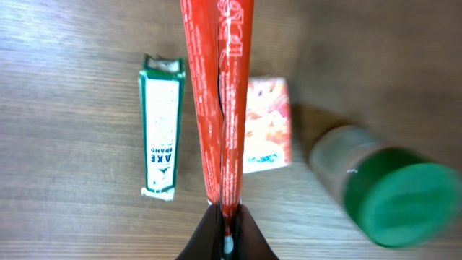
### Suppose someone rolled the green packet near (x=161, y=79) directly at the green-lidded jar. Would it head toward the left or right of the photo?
right

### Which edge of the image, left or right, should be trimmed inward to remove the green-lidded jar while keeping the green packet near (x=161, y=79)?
right

